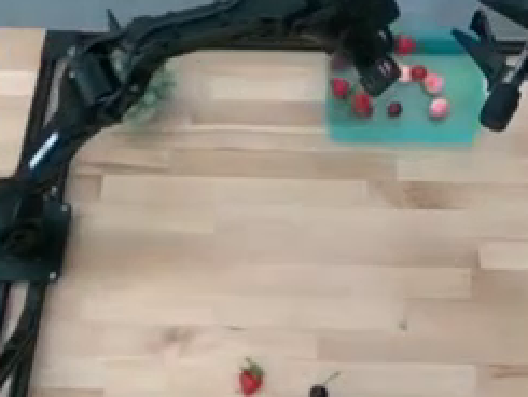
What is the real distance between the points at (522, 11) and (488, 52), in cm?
6.2
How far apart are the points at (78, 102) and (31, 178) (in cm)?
16.1
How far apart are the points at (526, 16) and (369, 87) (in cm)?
26.1
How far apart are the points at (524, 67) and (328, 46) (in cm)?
30.2
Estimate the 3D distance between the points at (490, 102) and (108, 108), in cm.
42.3
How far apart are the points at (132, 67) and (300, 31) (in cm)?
21.5
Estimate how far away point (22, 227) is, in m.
0.926
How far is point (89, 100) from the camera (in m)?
0.774
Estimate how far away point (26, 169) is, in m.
0.885
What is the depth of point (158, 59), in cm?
77.9
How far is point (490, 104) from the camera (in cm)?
71.1
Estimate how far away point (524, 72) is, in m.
0.737
